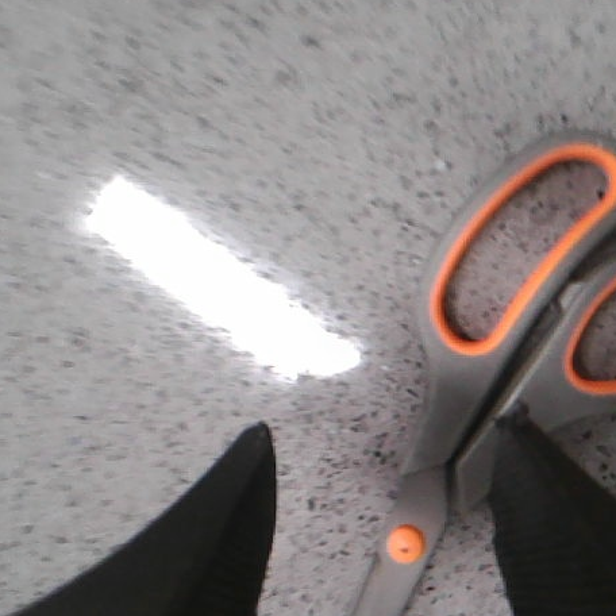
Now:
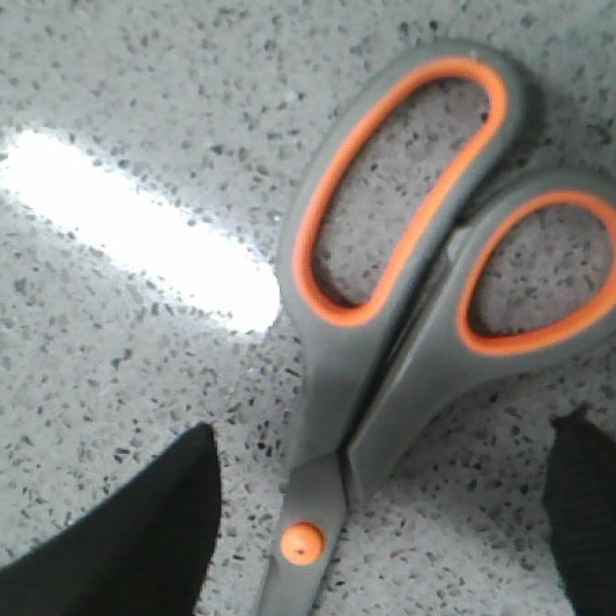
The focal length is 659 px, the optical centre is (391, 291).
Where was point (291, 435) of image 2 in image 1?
[407, 446]
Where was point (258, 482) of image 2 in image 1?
[371, 486]
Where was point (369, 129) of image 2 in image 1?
[505, 195]
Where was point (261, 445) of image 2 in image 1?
[377, 453]
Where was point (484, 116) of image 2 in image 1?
[600, 194]
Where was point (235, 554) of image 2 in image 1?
[342, 549]
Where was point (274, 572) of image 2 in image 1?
[377, 568]
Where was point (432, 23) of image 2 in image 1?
[564, 117]
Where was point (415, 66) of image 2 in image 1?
[549, 149]
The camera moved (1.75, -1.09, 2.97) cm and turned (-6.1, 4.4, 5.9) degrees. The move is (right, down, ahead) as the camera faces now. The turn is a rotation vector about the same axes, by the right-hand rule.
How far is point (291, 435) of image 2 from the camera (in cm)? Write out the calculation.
Match in image 1: (407, 446)
Lens distortion: small
With the camera's turn undone = (407, 446) rotated by (6.1, -4.4, -5.9) degrees = (369, 374)
Disparity in x = 369 − 291 = 78 px
Pixels from centre = 369 − 391 = -22 px
Depth = (focal length × move right − pixels from centre × move ahead) ÷ disparity = (659 × 1.75 − (-22) × 2.97) ÷ 78 = (1153.25 − (-65.34)) ÷ 78 = 1218.59 ÷ 78 = 15.6 cm
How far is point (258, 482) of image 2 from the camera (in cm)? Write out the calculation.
Match in image 1: (371, 486)
Lens distortion: small
With the camera's turn undone = (371, 486) rotated by (6.1, -4.4, -5.9) degrees = (338, 416)
Disparity in x = 338 − 258 = 80 px
Pixels from centre = 338 − 391 = -53 px
Depth = (focal length × move right − pixels from centre × move ahead) ÷ disparity = (659 × 1.75 − (-53) × 2.97) ÷ 80 = (1153.25 − (-157.41)) ÷ 80 = 1310.66 ÷ 80 = 16.4 cm
